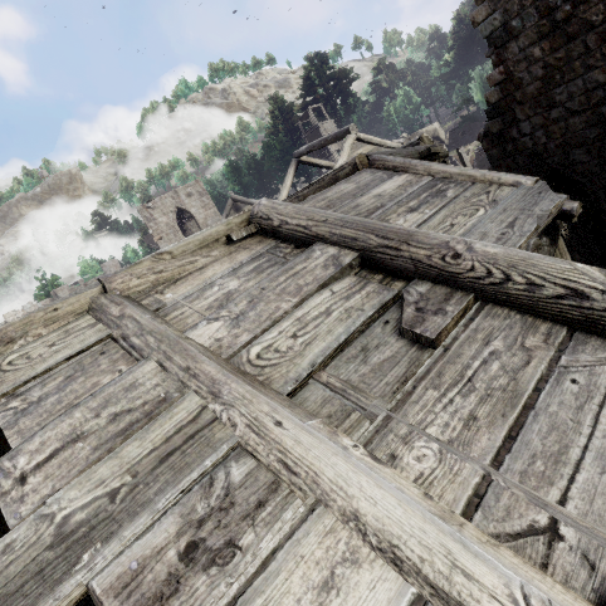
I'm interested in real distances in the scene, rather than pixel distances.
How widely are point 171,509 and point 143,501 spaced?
17 cm

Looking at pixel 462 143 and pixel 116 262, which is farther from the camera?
pixel 462 143

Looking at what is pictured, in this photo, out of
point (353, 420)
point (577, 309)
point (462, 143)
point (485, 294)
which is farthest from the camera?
point (462, 143)

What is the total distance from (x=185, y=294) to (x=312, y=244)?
1.42 meters

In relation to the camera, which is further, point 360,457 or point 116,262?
point 116,262

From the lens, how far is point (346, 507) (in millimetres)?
2066

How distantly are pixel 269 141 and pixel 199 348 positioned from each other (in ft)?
202

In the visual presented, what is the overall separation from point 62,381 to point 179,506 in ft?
5.32

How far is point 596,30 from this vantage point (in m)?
8.49

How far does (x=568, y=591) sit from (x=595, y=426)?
915mm

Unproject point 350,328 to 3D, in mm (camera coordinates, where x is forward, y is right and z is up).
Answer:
(3172, 374, -192)

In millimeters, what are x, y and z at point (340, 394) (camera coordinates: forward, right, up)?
(2740, 252, -601)

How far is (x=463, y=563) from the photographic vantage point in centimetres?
175

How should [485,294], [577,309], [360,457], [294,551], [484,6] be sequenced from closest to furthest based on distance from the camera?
[294,551] < [360,457] < [577,309] < [485,294] < [484,6]

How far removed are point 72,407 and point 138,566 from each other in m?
1.32

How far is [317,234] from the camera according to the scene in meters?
4.28

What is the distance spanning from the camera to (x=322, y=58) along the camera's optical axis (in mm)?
52665

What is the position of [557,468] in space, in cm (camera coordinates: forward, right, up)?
(208, 131, -84)

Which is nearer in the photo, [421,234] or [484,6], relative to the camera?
[421,234]

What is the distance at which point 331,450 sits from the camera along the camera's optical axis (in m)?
2.28

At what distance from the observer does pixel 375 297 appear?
3.45 metres

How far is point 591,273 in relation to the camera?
9.27 feet

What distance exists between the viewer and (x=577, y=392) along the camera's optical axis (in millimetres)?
2408
